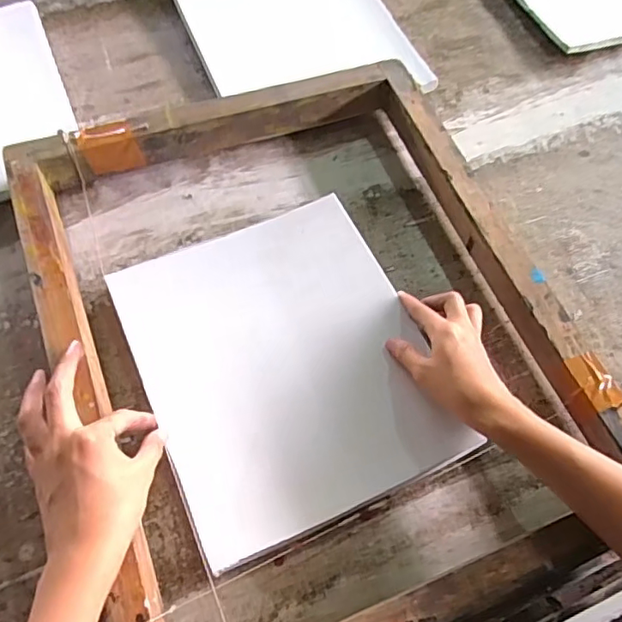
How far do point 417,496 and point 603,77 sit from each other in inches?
22.08

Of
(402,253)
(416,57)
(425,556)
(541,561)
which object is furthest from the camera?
(416,57)

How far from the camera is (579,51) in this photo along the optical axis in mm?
678

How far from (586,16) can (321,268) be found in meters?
0.500

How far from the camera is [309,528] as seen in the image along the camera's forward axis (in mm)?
399

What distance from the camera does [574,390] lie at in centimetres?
42.9

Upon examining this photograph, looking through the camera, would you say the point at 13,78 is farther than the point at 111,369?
Yes

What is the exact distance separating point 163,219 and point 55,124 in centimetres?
17.5

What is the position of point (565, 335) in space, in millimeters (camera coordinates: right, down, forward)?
(210, 20, 441)

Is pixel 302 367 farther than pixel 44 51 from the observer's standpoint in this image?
No

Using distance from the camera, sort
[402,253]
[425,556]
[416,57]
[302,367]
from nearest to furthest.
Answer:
[425,556] < [302,367] < [402,253] < [416,57]

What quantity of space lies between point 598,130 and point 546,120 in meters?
0.059

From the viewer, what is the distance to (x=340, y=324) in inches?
18.76

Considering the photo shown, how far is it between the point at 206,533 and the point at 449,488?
189 millimetres

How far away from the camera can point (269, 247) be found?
1.686 feet

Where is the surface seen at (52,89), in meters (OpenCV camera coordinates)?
(-0.278, -0.238, 0.640)

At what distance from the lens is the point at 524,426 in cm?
36.4

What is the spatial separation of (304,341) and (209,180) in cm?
21.7

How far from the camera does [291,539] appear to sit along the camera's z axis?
1.323ft

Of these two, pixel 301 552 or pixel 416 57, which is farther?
pixel 416 57

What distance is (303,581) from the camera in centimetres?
39.6

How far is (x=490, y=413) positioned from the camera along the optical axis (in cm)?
37.7

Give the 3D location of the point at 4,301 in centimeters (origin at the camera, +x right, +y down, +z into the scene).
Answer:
(-26.7, -0.7, 50.9)
